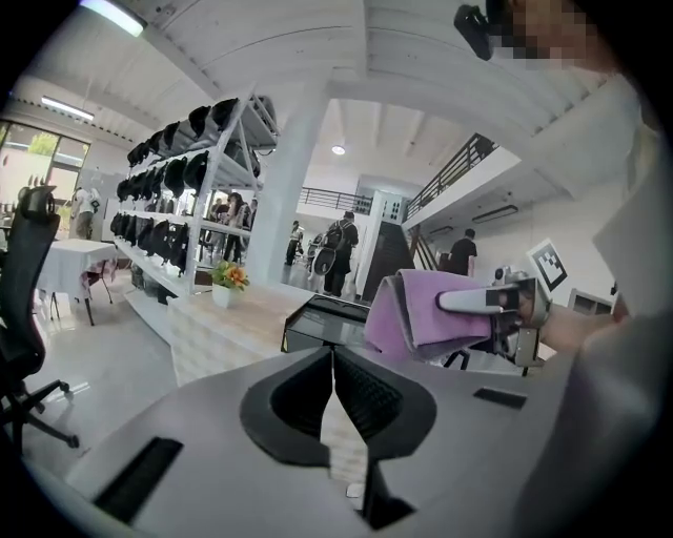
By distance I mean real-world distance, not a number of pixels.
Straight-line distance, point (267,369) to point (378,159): 712 centimeters.
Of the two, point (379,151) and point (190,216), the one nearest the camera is point (190,216).
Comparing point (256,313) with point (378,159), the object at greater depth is point (378,159).
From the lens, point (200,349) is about 30 centimeters away.
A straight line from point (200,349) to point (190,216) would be 74 centimeters long.
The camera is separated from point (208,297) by 44 centimeters.
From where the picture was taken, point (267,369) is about 7 centimeters away.
